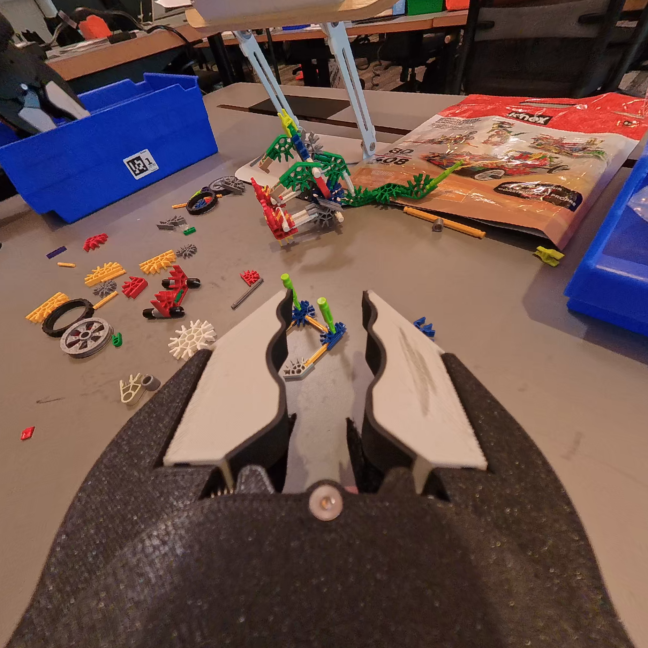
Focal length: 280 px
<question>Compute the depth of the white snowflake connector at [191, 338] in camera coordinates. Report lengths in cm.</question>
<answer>approx. 23.7 cm</answer>
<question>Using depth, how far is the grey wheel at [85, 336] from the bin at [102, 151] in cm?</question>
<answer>approx. 30.5 cm</answer>
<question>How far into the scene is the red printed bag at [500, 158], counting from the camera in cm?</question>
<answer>approx. 32.1 cm</answer>
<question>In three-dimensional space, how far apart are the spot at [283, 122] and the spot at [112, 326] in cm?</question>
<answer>approx. 23.9 cm</answer>
